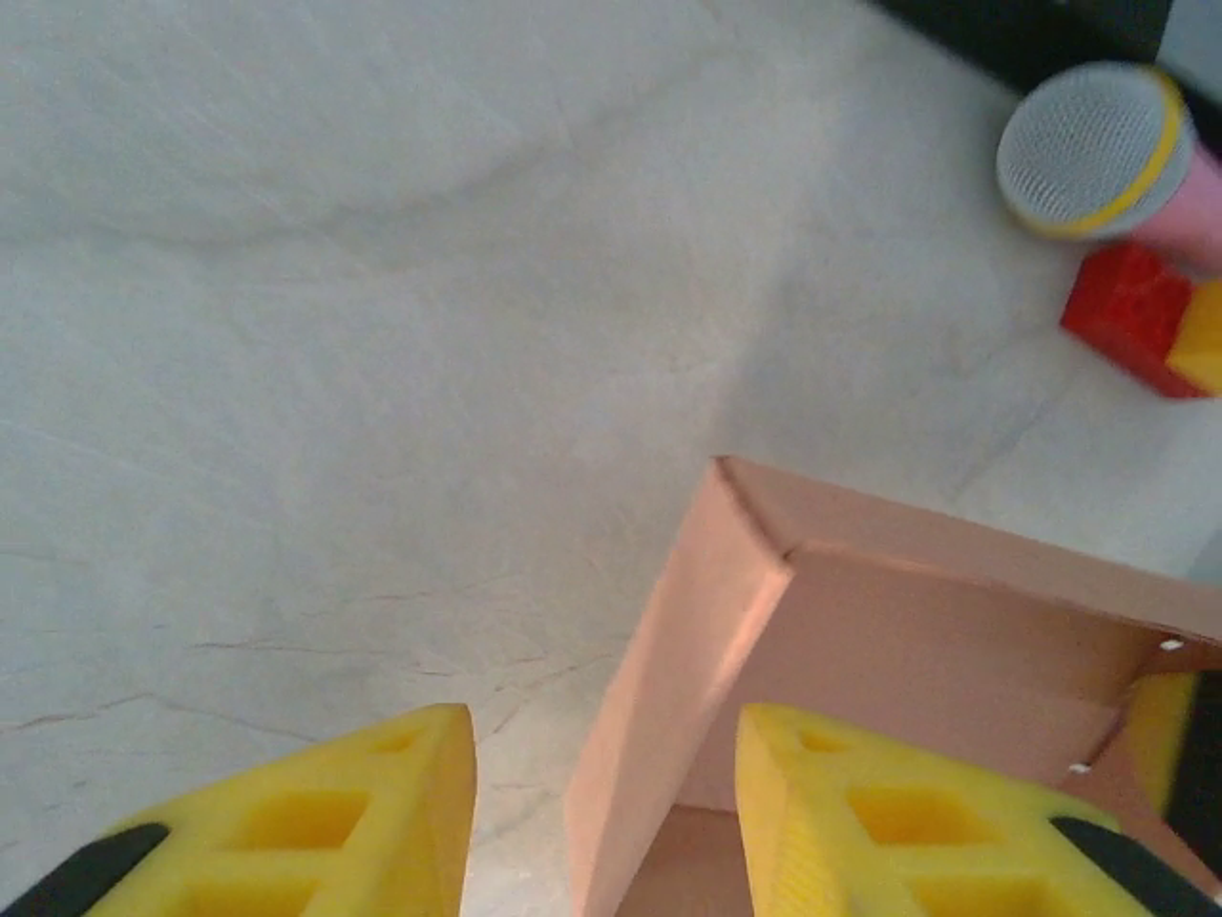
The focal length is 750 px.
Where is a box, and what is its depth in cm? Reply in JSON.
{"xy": [969, 640], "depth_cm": 19.1}
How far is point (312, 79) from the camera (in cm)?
20.2
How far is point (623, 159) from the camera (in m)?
0.228
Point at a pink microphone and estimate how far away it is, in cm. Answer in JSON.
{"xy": [1100, 157], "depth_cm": 23.0}
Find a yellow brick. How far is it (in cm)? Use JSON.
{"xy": [1194, 358], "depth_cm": 26.1}
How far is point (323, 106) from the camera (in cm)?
20.3
